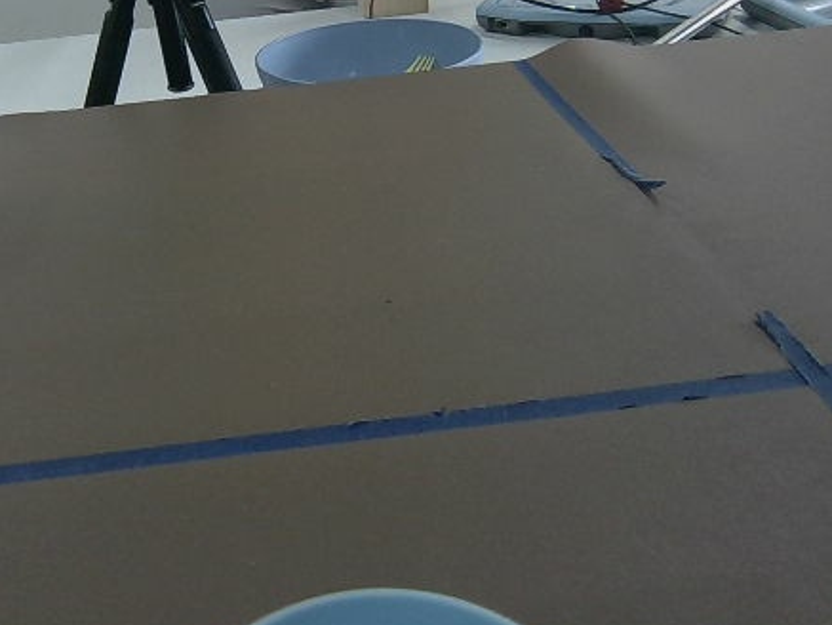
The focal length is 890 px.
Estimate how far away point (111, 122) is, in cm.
62.8
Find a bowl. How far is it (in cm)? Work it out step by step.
Location: (372, 48)
Edges: (255, 60), (479, 36)
Apparent size = √((479 − 255)² + (60 − 36)²) = 225 px
Physical size ≈ 19.6 cm
Depth = focal length × physical size / apparent size = 890 × 19.6 / 225 = 77.5 cm
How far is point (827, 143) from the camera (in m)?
0.492
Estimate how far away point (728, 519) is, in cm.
26.3
